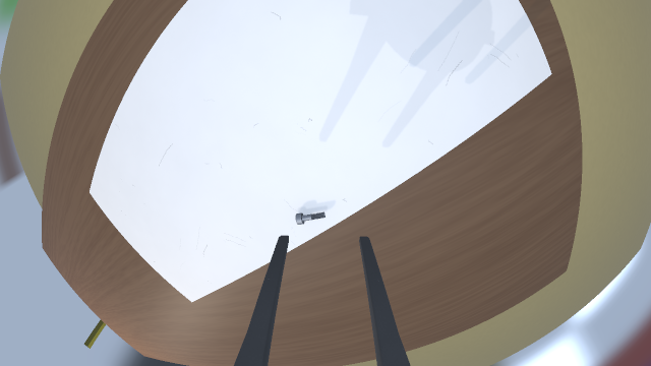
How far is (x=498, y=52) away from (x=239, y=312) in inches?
15.96

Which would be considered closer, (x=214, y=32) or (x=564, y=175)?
(x=214, y=32)

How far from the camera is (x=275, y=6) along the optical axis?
5.06 inches

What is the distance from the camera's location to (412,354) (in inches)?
76.91

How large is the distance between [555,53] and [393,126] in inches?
7.17

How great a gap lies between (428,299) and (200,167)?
28.3 centimetres

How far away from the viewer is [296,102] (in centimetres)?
15.8

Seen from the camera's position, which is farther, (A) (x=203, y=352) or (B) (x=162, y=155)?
(A) (x=203, y=352)

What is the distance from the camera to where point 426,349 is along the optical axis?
6.241 ft

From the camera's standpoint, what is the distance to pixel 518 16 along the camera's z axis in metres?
0.108

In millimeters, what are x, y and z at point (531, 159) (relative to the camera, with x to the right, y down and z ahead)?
(191, -22, 158)

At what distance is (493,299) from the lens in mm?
240

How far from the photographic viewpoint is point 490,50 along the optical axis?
0.414 feet

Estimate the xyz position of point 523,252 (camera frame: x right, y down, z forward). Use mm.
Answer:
(239, 84, 204)

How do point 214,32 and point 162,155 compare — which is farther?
point 162,155

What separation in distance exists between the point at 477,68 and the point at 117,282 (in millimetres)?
624

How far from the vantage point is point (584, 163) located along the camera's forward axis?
0.950m
